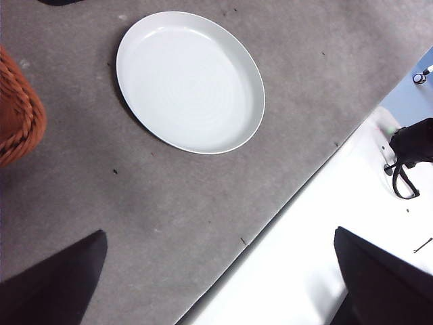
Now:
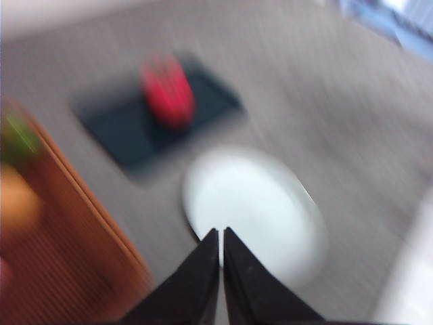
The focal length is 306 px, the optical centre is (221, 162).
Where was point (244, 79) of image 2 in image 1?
out of view
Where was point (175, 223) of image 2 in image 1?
[110, 97]
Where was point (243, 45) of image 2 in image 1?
out of view
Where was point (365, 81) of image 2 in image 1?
out of view
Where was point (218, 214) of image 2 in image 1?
[164, 96]
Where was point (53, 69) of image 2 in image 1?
out of view
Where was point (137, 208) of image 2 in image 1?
[59, 68]
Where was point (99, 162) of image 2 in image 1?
out of view
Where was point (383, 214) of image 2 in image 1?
[334, 128]
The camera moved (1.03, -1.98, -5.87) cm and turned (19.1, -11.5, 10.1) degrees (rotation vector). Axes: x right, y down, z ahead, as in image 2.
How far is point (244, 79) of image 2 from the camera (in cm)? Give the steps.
Same point in image 1: out of view, so can't triangulate
Depth by eye: about 63.3 cm
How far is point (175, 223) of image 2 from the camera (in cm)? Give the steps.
Same point in image 1: (110, 97)
Lens distortion: small
With the camera's turn undone = (110, 97) rotated by (-19.1, 11.5, -10.1) degrees = (176, 215)
Disparity in y = 215 - 223 = -8 px, too small to triangulate
Depth by eye: about 40.9 cm
